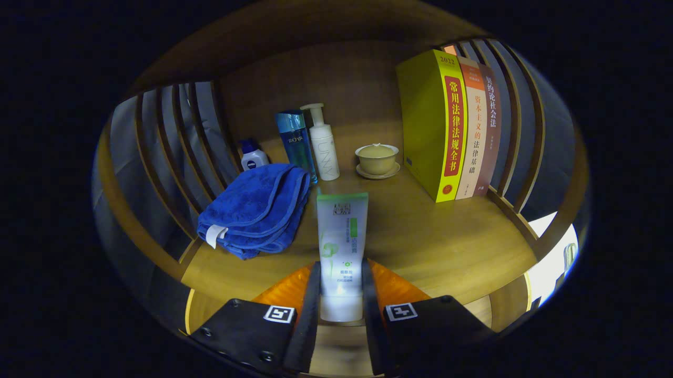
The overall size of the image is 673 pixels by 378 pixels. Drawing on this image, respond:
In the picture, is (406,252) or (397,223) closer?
(406,252)

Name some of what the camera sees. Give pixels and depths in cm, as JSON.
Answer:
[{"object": "wooden countertop", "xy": [447, 237], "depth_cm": 21.3}, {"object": "white pump bottle", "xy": [323, 144], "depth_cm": 37.2}, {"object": "tall blue box", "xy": [296, 144], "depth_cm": 34.5}, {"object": "lidded cup", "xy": [377, 156], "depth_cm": 33.8}, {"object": "folded blue towel", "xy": [257, 209], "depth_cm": 24.0}]

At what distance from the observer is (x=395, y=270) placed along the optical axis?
7.39 inches

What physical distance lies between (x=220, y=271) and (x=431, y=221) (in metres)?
0.360

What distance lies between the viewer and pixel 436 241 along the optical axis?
212mm

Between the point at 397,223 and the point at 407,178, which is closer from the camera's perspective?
the point at 397,223

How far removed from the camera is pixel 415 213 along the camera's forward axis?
26.8cm

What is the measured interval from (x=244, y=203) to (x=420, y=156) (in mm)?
331

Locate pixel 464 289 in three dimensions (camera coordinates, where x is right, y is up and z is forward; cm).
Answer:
(14.9, -12.9, 13.6)

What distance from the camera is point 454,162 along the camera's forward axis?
22.7cm

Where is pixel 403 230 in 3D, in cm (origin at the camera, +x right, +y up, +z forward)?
(9.3, -6.0, 24.3)

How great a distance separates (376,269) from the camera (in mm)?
119

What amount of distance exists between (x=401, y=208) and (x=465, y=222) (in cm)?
11.8

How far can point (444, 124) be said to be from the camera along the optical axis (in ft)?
0.627

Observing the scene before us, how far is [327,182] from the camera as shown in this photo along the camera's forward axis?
0.406 meters

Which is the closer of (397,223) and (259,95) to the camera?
(397,223)

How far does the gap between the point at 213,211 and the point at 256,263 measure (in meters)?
0.137

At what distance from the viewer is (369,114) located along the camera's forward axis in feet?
1.194
